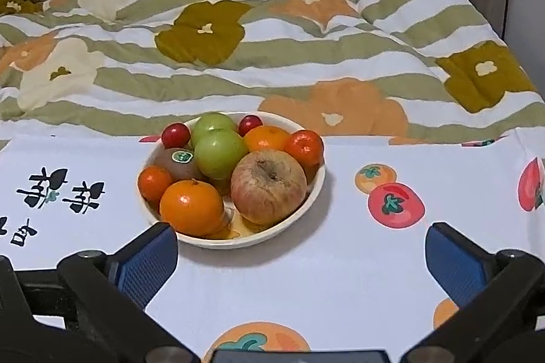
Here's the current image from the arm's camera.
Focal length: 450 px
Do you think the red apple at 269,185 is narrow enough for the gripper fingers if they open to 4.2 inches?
Yes.
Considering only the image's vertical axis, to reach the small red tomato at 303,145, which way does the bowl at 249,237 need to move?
Up.
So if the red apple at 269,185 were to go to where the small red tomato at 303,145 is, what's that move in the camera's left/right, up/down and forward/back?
1.2 inches right, 1.3 inches up, 2.0 inches forward.
